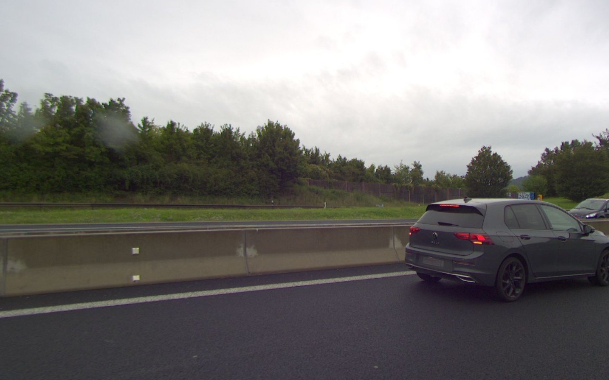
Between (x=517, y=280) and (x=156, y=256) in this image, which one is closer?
(x=517, y=280)

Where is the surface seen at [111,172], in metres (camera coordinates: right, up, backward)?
(-20.16, 1.76, -44.47)

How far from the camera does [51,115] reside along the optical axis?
42227 millimetres

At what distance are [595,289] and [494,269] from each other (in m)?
2.28

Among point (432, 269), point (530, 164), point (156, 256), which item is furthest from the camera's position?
point (530, 164)

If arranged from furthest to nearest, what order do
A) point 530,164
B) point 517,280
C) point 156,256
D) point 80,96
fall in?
point 530,164
point 80,96
point 156,256
point 517,280

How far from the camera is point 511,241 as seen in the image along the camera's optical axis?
596 cm

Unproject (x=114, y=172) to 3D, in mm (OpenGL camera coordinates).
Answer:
(-19942, 1752, -44734)

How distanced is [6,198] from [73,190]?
5.62 metres

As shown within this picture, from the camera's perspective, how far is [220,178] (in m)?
51.6

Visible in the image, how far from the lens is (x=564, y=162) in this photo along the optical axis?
50714 millimetres

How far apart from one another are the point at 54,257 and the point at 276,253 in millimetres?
3553

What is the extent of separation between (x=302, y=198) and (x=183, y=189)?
57.2 ft

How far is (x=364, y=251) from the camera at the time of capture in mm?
8851

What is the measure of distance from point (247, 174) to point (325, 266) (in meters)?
47.0

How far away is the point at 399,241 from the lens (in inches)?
241

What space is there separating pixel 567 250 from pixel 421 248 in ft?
8.90

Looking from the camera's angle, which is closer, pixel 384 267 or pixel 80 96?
pixel 384 267

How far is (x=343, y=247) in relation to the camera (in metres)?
8.67

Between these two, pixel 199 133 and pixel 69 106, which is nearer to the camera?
pixel 69 106

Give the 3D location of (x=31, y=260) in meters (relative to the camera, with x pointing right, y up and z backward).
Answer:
(-3.91, -0.97, -6.13)

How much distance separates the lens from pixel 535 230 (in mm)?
6297

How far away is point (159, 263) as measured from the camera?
6908 mm
